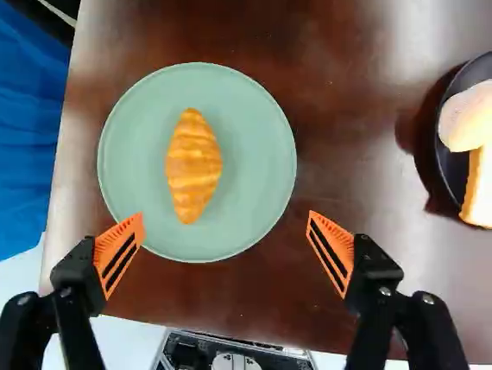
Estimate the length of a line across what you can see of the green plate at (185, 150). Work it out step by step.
Actual size ≈ 25.8 cm
Edges: (125, 93), (270, 229)
Apparent size = sqrt((270 - 125)^2 + (229 - 93)^2) = 199 px
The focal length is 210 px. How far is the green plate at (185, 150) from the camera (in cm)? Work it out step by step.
Depth = focal length * actual size / apparent size = 210 * 25.8 / 199 = 27.2 cm
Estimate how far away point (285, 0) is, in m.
0.278
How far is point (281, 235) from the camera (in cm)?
28.0
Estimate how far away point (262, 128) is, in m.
0.269
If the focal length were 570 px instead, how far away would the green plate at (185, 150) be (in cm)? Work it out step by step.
Depth = focal length * actual size / apparent size = 570 * 25.8 / 199 = 73.9 cm
